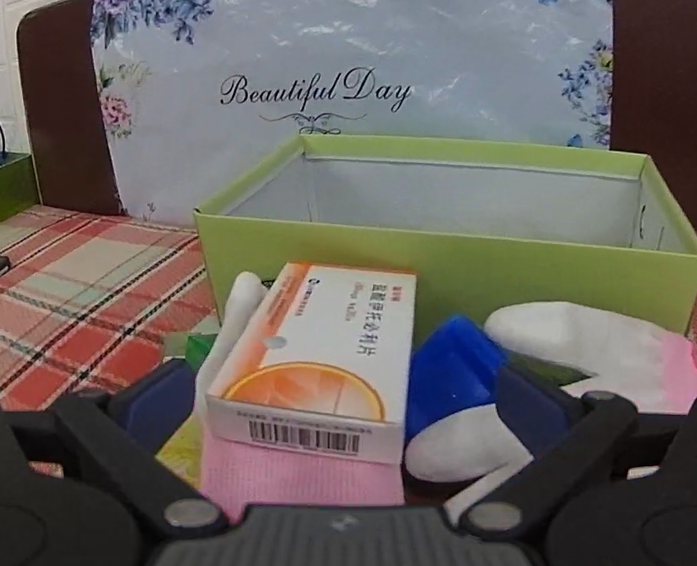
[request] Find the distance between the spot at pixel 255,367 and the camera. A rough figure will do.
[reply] Around 18 cm.
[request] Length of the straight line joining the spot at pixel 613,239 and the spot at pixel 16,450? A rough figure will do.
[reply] Around 40 cm.
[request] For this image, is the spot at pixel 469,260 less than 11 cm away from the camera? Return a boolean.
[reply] False
